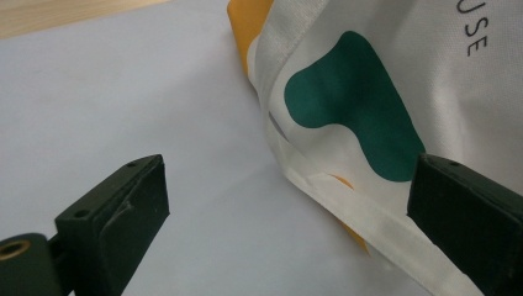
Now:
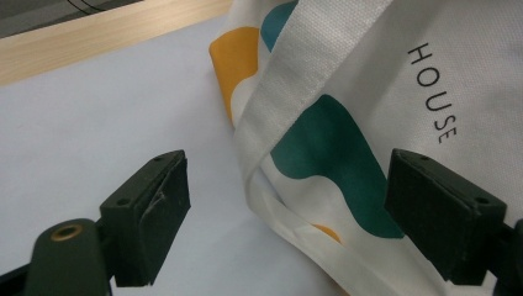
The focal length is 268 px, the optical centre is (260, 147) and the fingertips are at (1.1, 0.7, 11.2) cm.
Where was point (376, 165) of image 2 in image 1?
[397, 99]
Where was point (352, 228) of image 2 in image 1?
[366, 175]
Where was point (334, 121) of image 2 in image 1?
[353, 60]
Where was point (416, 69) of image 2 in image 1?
out of view
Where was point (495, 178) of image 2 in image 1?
out of view
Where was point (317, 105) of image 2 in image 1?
[337, 47]
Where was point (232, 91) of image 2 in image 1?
[248, 46]
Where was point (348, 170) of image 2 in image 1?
[365, 113]
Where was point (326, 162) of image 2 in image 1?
[342, 107]
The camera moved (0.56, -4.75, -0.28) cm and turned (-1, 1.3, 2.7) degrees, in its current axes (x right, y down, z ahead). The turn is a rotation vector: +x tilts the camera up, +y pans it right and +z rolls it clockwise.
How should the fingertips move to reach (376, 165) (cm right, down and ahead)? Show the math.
In image 1: (397, 99)
Lens distortion: small
With the camera's turn undone = (397, 99) rotated by (1, -1.3, -2.7) degrees = (387, 89)
Shift in y = 89 − 165 = -76 px
Pixels from centre = 89 − 147 = -58 px
Depth = (focal length × move down − pixels from centre × move ahead) ÷ shift = (268 × (-4.75) − (-58) × (-0.28)) ÷ (-76) = (-1273 − 16.24) ÷ (-76) = -1289.24 ÷ (-76) = 17.0 cm
Right of the camera = (x − centre x) × depth ÷ focal length = (376 − 260) × 17.0 ÷ 268 = 7.4 cm
Down from the camera = (y − centre y) × depth ÷ focal length = (165 − 147) × 17.0 ÷ 268 = 1.1 cm
From the fingertips = (right, down, depth) − fingertips = (7.4, 1.1, 17.0) − (1.1, 0.7, 11.2) = (6.3, 0.4, 5.8) cm
Would the fingertips close on that exact spot? no
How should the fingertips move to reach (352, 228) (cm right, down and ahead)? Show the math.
In image 1: (366, 175)
Lens distortion: small
With the camera's turn undone = (366, 175) rotated by (1, -1.3, -2.7) degrees = (360, 165)
Shift in y = 165 − 228 = -63 px
Pixels from centre = 165 − 147 = 18 px
Depth = (focal length × move down − pixels from centre × move ahead) ÷ shift = (268 × (-4.75) − 18 × (-0.28)) ÷ (-63) = (-1273 − (-5.04)) ÷ (-63) = -1267.96 ÷ (-63) = 20.1 cm
Right of the camera = (x − centre x) × depth ÷ focal length = (352 − 260) × 20.1 ÷ 268 = 6.9 cm
Down from the camera = (y − centre y) × depth ÷ focal length = (228 − 147) × 20.1 ÷ 268 = 6.1 cm
From the fingertips = (right, down, depth) − fingertips = (6.9, 6.1, 20.1) − (1.1, 0.7, 11.2) = (5.8, 5.4, 8.9) cm
Would the fingertips close on that exact spot? no
